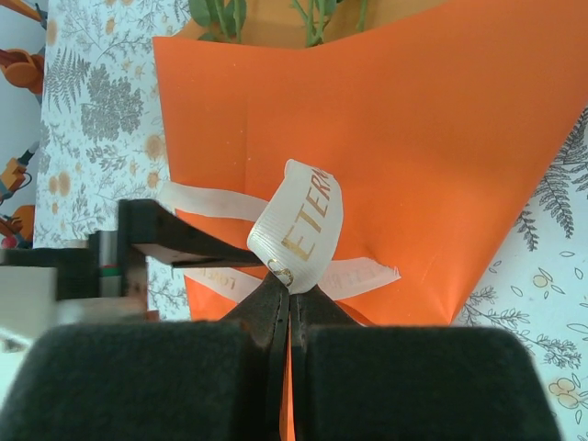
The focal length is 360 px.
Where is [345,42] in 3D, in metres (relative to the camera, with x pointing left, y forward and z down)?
(-0.034, 0.242, -0.119)

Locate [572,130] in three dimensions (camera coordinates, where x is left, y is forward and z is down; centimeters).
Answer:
(-15.9, 20.5, -5.1)

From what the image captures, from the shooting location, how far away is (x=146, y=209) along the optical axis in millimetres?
172

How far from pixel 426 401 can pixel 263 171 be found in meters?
0.266

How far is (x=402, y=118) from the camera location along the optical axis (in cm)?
22.1

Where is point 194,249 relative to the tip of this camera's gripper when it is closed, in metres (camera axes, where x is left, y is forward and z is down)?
(0.057, 0.060, -0.002)

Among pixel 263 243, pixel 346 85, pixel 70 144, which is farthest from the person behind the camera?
pixel 70 144

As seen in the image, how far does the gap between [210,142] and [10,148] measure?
0.551 metres

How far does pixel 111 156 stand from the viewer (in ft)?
1.588

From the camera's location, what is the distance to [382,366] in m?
0.032

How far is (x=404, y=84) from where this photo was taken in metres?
0.219

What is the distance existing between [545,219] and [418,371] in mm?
230

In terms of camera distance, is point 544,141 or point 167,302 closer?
point 544,141

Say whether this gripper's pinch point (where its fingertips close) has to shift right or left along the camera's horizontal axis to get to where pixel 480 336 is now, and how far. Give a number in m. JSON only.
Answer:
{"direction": "right", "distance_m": 0.019}

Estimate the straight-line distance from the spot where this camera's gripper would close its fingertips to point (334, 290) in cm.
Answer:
7.8

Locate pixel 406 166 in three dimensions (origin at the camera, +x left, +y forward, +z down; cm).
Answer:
(-6.8, 22.2, -3.2)

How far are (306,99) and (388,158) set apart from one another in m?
0.079

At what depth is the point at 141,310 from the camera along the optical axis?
0.185 meters

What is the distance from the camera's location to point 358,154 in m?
0.242

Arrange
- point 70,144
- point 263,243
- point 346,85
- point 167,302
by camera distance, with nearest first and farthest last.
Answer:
point 263,243 → point 346,85 → point 167,302 → point 70,144

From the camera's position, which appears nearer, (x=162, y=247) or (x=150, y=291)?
(x=162, y=247)

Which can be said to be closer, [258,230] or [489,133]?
[258,230]

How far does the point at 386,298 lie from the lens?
0.765 ft

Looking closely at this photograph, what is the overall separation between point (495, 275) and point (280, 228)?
0.183m

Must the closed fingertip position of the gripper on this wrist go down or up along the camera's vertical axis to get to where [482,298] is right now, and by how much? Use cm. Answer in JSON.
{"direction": "down", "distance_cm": 3.3}

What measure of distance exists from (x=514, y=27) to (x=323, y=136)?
4.90 inches

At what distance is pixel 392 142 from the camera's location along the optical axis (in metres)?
0.227
